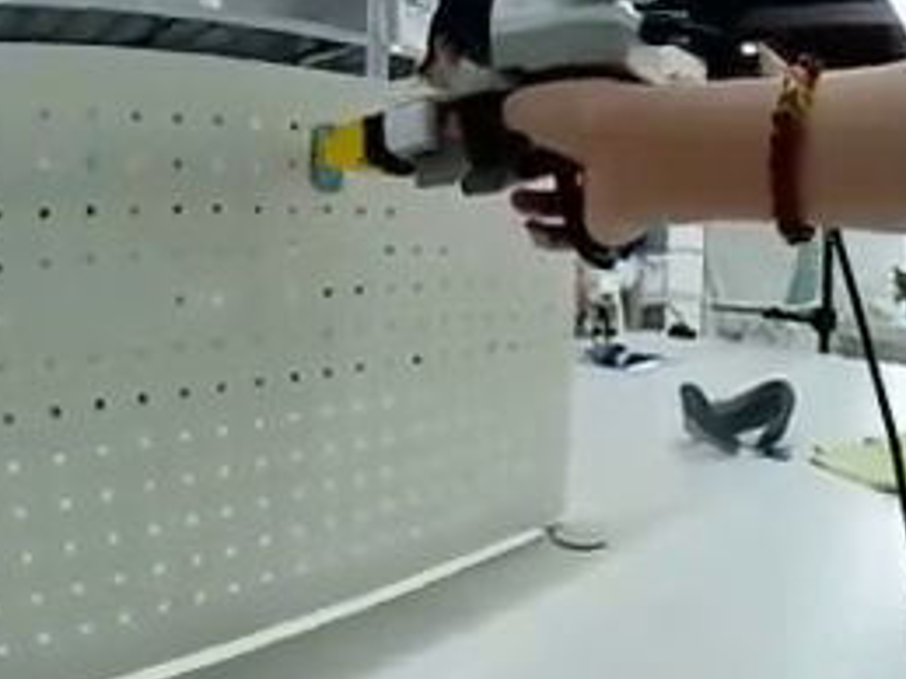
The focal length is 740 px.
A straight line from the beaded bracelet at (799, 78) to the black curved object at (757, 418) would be 826 mm long.
